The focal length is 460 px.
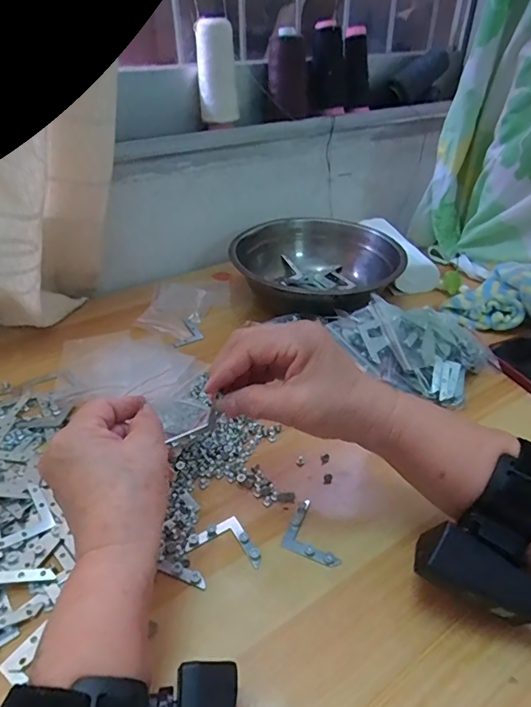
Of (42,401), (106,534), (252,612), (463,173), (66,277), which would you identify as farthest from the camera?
(463,173)

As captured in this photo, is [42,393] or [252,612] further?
[42,393]

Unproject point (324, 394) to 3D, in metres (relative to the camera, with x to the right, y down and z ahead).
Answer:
(0.036, 0.025, 0.282)

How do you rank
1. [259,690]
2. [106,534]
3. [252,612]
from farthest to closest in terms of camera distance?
[252,612] > [259,690] > [106,534]

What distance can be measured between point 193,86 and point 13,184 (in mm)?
333

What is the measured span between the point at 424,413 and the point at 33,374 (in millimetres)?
388

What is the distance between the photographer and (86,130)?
48.3 centimetres

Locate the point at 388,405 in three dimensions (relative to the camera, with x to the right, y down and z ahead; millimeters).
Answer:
(78, 33, 292)

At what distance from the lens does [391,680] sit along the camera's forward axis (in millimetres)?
263

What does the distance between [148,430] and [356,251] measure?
1.479 feet

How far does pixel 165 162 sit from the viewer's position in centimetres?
60.6

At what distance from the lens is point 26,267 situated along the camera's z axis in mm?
455

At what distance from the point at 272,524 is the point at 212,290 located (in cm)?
40.3

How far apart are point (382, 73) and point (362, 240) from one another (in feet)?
1.10

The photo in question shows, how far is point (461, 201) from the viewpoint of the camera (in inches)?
25.93

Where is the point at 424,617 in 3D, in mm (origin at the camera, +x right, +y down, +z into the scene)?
(100, 166, 290)

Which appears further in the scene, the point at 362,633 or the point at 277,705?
the point at 362,633

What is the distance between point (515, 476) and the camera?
27.1cm

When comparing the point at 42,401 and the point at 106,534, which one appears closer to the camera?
the point at 106,534

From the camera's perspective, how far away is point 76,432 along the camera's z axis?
0.26 metres

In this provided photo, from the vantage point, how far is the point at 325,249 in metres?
0.66

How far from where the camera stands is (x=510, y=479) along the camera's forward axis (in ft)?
0.89

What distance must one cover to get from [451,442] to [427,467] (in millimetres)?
21
